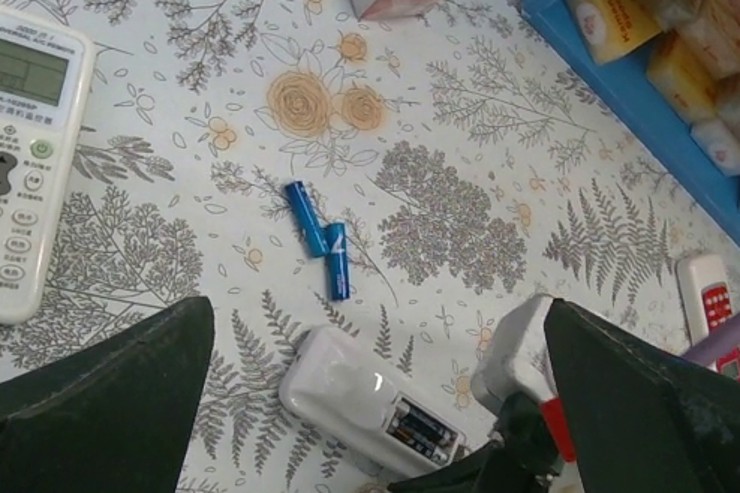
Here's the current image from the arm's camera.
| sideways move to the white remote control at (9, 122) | Left by 15.4cm. |
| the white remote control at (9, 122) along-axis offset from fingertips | 10.9cm. |
